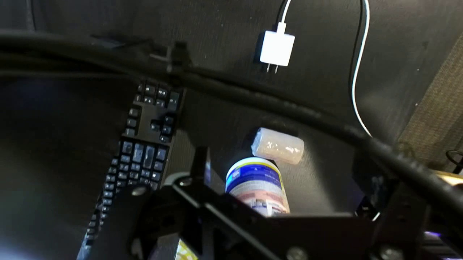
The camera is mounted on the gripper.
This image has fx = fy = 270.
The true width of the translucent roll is 4.8 cm.
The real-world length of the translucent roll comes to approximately 8.4 cm.
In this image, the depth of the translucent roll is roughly 43.6 cm.
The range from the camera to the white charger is 39.2 cm.
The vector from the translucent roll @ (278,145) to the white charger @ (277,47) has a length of 15.4 cm.
